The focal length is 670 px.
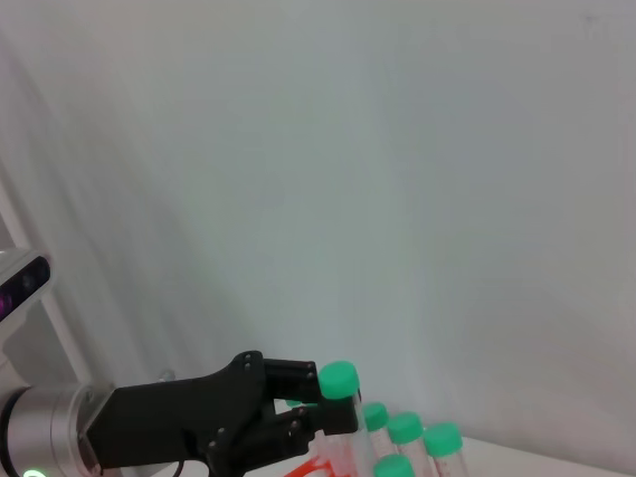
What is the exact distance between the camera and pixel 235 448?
1.148 ft

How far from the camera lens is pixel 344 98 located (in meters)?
0.614

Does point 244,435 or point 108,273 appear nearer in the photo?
point 244,435

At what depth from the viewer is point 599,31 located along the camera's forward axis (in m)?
0.421

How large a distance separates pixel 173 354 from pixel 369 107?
28.31 inches

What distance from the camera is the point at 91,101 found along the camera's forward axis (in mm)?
1064

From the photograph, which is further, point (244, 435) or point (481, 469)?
point (481, 469)

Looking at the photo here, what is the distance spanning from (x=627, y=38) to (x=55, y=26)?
2.986 feet

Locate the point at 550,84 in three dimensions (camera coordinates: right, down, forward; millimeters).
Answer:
(156, -104, 457)

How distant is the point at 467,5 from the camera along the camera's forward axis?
485 mm

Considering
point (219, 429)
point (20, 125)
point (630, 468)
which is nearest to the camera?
point (219, 429)

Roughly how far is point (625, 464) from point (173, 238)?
0.687 m

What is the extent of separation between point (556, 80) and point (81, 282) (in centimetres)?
119.7

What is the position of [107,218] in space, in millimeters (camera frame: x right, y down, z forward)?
(-364, -35, 1188)

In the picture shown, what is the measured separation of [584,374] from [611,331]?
4.9 cm

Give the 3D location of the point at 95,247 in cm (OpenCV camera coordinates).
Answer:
(-41.8, 1.7, 129.0)

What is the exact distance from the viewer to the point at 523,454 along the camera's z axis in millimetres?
569

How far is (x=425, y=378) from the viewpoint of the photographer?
0.659 metres

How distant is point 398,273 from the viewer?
0.637m

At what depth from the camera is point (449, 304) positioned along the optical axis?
0.599m

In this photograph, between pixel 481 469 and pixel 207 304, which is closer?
pixel 481 469

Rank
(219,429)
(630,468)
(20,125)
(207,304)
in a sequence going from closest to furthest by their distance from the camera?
1. (219,429)
2. (630,468)
3. (207,304)
4. (20,125)

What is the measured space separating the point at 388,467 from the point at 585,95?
0.266 meters
